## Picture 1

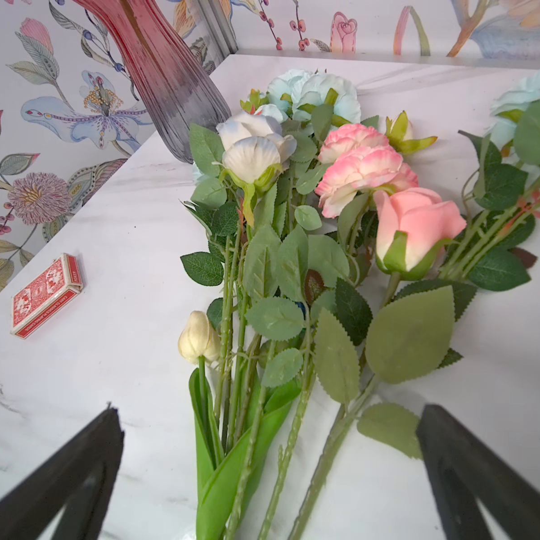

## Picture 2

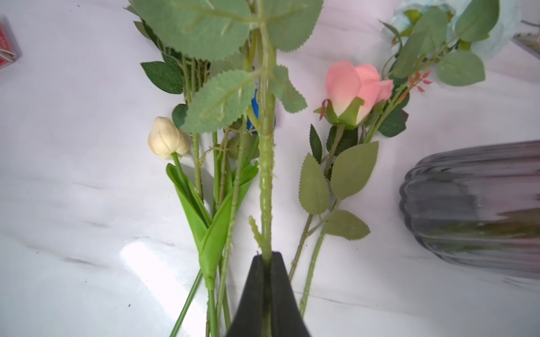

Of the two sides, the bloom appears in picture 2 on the left.
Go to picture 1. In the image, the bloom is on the left.
